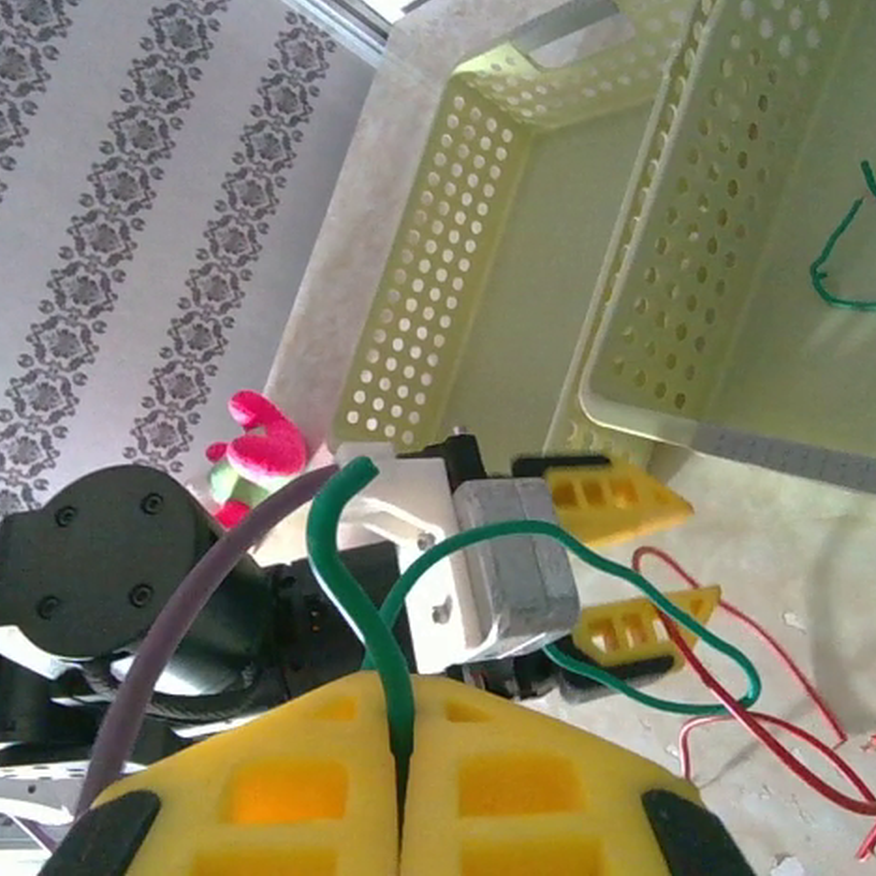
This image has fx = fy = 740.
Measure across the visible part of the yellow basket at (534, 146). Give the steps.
Actual size ≈ 27.3 cm
Edge pixels: (488, 455), (534, 21)
Size in the image = √((534 − 488)² + (455 − 21)²) = 436 px
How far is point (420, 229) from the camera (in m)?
0.515
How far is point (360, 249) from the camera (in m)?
0.736
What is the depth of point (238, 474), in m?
0.642
